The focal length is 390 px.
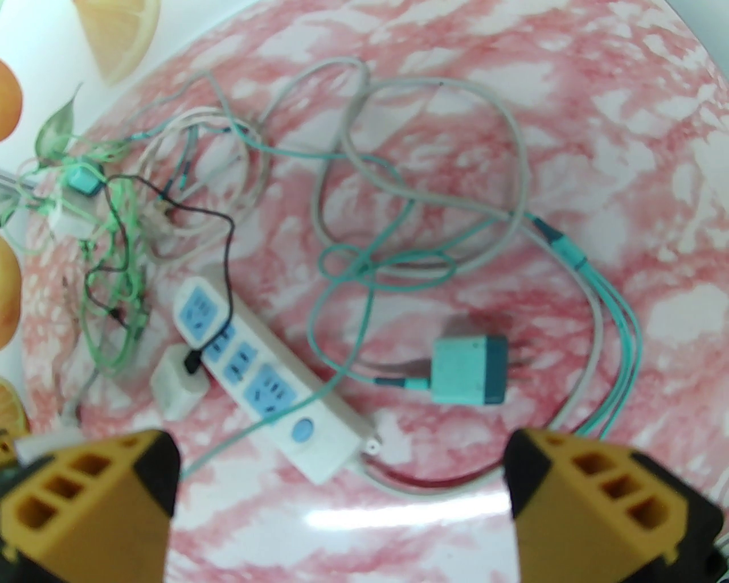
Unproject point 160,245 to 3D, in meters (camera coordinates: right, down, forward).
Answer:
(-0.186, -0.032, 0.358)

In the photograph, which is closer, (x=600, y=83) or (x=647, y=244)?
(x=647, y=244)

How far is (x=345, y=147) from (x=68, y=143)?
0.638 m

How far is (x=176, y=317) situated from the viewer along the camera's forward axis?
294 millimetres

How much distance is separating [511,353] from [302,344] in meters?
0.147

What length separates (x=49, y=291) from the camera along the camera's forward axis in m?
0.474

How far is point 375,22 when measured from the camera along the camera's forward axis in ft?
0.992

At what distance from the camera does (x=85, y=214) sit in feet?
1.195

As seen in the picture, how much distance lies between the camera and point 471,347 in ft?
0.668

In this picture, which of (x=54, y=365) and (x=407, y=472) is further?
(x=54, y=365)

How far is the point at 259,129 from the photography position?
0.328 metres

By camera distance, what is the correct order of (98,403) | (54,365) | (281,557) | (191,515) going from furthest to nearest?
(54,365) > (98,403) > (191,515) > (281,557)

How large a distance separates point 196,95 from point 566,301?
16.75 inches

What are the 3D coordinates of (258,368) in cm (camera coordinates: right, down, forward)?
(-5.8, 6.4, 25.4)

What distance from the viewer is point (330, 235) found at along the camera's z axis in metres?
0.281

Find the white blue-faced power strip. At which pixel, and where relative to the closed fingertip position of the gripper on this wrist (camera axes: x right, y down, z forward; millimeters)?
(268, 387), offset (-52, 27, 159)

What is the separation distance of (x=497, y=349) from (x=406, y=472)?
0.350ft

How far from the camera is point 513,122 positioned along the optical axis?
8.88 inches
